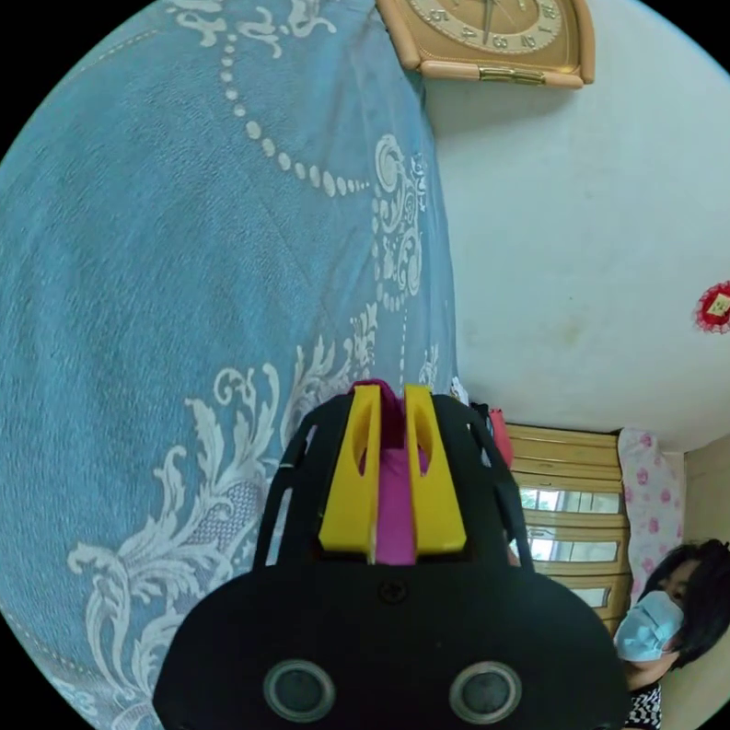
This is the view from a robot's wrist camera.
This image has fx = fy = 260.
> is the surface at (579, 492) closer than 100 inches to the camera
Yes.
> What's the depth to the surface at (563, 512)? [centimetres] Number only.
141.7
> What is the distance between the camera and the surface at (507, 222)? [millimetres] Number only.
628
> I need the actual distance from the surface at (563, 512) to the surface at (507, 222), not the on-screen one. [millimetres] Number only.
2087
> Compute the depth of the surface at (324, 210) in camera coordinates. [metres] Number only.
0.196
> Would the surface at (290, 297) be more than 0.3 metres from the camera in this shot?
No.
